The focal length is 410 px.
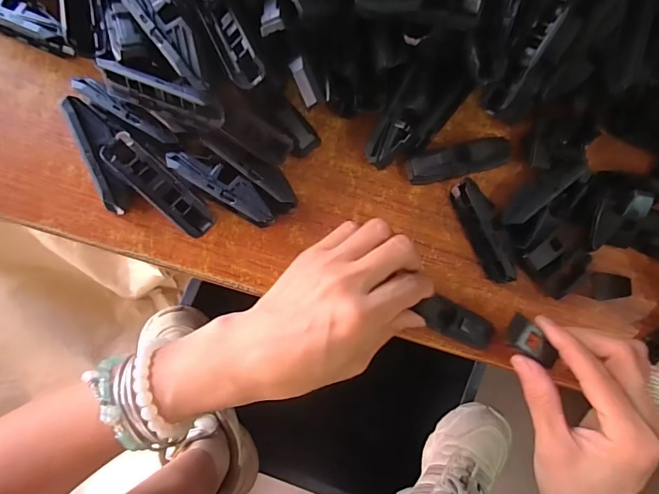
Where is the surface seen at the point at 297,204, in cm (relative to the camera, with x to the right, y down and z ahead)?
(-2.1, -2.8, 27.6)

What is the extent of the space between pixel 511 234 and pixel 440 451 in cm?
35.9

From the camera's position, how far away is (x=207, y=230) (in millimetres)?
269

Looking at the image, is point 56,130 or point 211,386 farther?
point 56,130

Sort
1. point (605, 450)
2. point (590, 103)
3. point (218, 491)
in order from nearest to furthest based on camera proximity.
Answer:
point (605, 450) < point (590, 103) < point (218, 491)

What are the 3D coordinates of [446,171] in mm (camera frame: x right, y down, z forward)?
(78, -51, 268)

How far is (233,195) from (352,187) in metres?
0.08

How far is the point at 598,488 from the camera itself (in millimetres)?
208

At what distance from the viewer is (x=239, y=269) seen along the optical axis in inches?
10.69

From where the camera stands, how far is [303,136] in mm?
266

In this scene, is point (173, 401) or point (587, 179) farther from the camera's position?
point (587, 179)

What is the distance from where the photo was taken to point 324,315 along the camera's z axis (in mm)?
211

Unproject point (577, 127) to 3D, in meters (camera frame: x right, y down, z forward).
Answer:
(0.166, -0.080, 0.260)

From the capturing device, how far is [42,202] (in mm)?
273

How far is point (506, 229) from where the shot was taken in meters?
0.27

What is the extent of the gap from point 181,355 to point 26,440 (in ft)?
0.30

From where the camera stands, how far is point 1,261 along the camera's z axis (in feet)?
2.50

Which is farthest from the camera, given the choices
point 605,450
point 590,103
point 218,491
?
point 218,491

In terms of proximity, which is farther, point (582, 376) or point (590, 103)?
point (590, 103)

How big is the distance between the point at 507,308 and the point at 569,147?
11.6 centimetres

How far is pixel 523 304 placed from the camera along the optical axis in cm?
27.2

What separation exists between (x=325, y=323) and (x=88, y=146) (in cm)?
17.7

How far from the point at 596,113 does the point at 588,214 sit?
0.222ft
